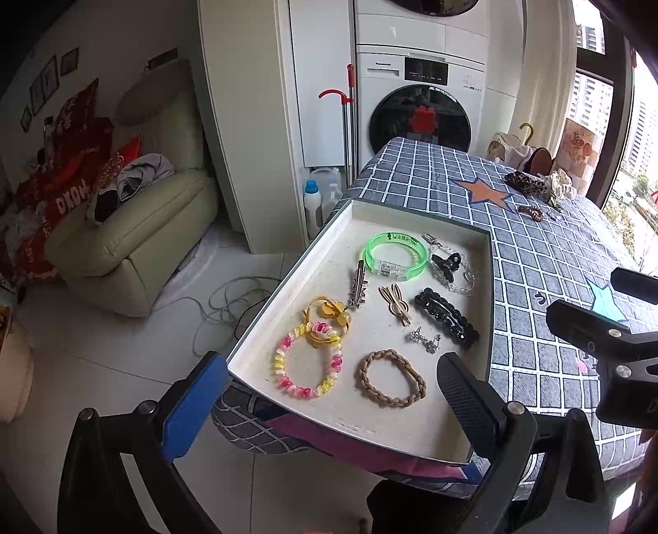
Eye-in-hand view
range to the washing machine near (x=419, y=107) = 866 mm.
distance camera to the spot at (x=318, y=496) = 547 mm.
the cream armchair near (x=131, y=230) behind the black beaded clip near (x=446, y=317) (depth) = 333 mm.
range the white tray near (x=415, y=435) to the black beaded clip near (x=446, y=317) = 123 mm.
depth at the spot at (x=438, y=210) = 394 mm.
the white tray near (x=415, y=435) distance from viewpoint = 175 mm.
